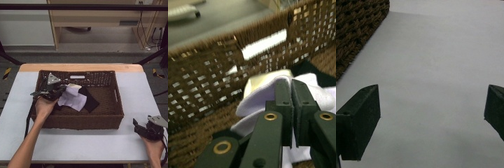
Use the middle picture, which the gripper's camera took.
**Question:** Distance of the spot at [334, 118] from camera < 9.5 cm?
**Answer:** Yep

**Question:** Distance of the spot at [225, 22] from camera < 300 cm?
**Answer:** Yep

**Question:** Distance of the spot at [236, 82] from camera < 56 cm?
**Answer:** Yep

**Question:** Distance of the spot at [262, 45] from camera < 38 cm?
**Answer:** Yep

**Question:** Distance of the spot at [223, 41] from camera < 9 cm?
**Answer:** Nope

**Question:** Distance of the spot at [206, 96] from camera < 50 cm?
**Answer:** Yep

